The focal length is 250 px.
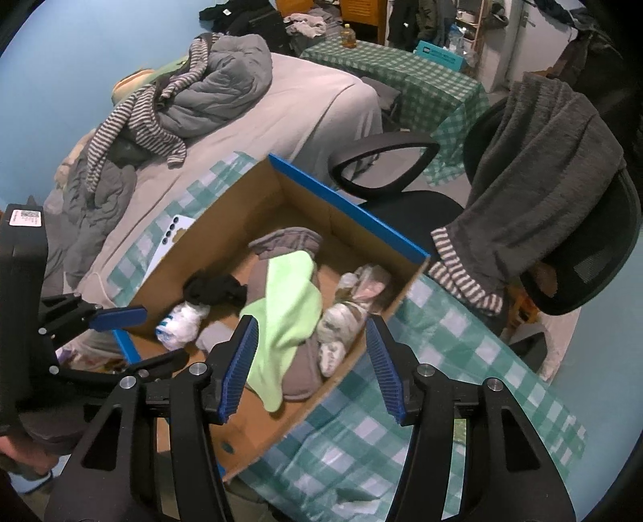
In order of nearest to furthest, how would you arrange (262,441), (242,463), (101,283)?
(242,463) < (262,441) < (101,283)

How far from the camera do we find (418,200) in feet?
1.993

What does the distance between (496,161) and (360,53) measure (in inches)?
56.05

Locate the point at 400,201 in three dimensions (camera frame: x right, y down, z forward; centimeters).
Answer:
(23.6, -15.3, 61.3)

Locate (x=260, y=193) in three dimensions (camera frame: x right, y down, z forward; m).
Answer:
(-0.069, -0.089, 0.322)

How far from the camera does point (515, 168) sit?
0.350 meters

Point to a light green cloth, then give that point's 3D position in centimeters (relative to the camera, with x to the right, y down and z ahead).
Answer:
(287,305), at (-2.5, 5.0, 26.4)

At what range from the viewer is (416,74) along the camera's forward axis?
102.6 cm

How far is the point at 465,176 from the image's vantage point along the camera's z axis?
1.157 meters

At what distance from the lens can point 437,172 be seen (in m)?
1.190

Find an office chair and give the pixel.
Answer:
[583,241]

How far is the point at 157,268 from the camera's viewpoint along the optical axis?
25.6 cm

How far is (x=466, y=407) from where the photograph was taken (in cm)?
6.2

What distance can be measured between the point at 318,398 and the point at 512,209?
1.714ft

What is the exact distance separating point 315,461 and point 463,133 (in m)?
1.485

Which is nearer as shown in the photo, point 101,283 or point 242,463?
point 242,463

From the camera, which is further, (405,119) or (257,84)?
(405,119)

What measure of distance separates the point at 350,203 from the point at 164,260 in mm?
221

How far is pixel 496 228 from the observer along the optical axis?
45.0 centimetres
